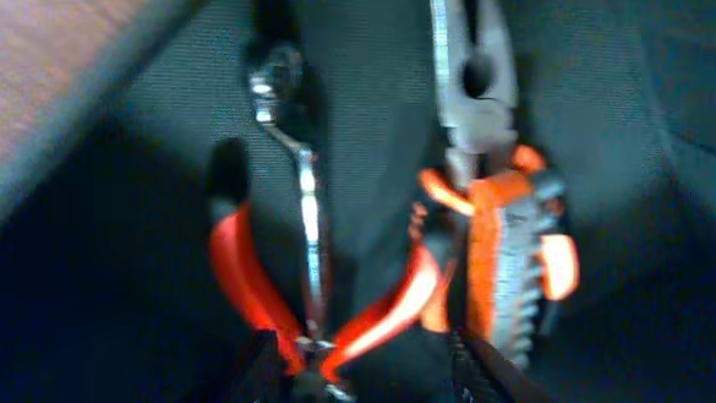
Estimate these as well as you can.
the silver wrench @ (302, 197) to the spot at (77, 211) straight line: 7 cm
the container floor @ (661, 233) camera range: 16 cm
spatial distance the container floor @ (661, 233) to the spot at (45, 88): 22 cm
